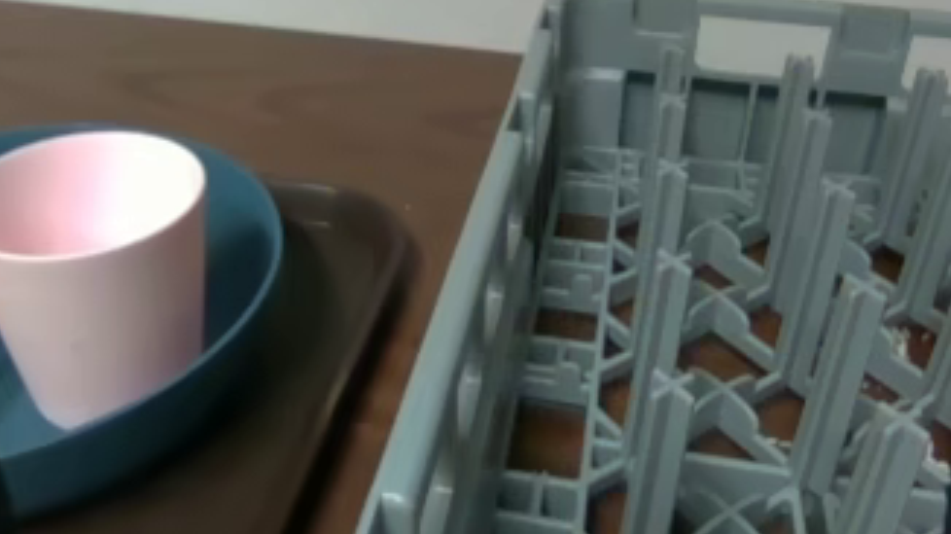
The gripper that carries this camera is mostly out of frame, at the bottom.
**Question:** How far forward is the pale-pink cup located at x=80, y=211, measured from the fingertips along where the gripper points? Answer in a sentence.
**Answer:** The forward offset of the pale-pink cup located at x=80, y=211 from the gripper's fingertips along the gripper's pointing direction is 0.217 metres.

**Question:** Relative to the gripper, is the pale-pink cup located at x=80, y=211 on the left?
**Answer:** Yes

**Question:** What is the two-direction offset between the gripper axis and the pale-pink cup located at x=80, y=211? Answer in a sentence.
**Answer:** In the gripper's frame, pointing the fingers straight at the pale-pink cup located at x=80, y=211 calls for a shift of 0.131 metres to the left and 0.075 metres down.

